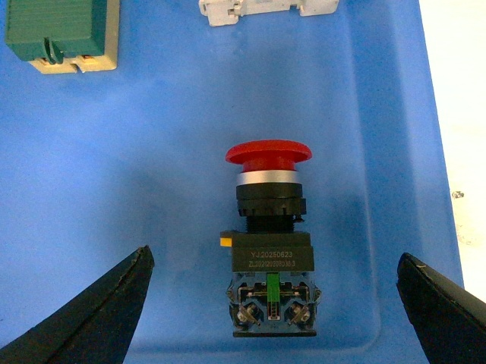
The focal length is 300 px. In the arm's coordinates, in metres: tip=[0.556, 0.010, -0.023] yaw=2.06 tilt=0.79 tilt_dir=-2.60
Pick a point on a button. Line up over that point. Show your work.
Button: at (267, 251)
Spot straight below the gripper: (267, 252)
Error right in the image ≈ 0.000 m
Error up in the image ≈ 0.001 m
Image right, in the arm's axes = (cos(yaw), sin(yaw)) = (cos(2.06), sin(2.06)) = (-0.470, 0.883)
Image up, in the arm's axes = (-sin(yaw), cos(yaw)) = (-0.883, -0.470)
Move = error right × image right + error up × image up = 0.000 × (-0.470, 0.883) + 0.001 × (-0.883, -0.470) = (-0.001, 0.000) m
New position = tip + move = (0.556, 0.010) + (-0.001, 0.000) = (0.555, 0.010) m
Distance to move = √((-0.001)² + 0.000²) = 0.001 m
Lined up before the move (within 0.02 m)? 0.001 < 0.02, so yes
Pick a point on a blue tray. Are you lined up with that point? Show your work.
Blue tray: at (153, 190)
Spot straight below the gripper: (267, 252)
Error right in the image ≈ -0.056 m
Error up in the image ≈ 0.032 m
Image right, in the arm's axes = (cos(yaw), sin(yaw)) = (cos(2.06), sin(2.06)) = (-0.470, 0.883)
Image up, in the arm's axes = (-sin(yaw), cos(yaw)) = (-0.883, -0.470)
Move = error right × image right + error up × image up = -0.056 × (-0.470, 0.883) + 0.032 × (-0.883, -0.470) = (-0.002, -0.064) m
New position = tip + move = (0.556, 0.010) + (-0.002, -0.064) = (0.554, -0.054) m
Distance to move = √((-0.002)² + (-0.064)²) = 0.064 m
Lined up (within 0.02 m)? 0.064 ≥ 0.02, so no
